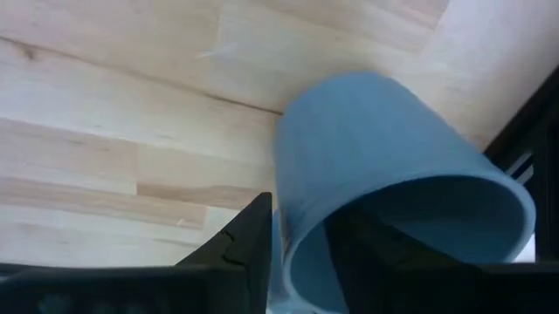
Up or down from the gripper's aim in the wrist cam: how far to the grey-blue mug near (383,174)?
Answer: 2.0 cm up.
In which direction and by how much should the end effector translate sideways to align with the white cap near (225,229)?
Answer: I'd need a view that shows the white cap, and this one doesn't.
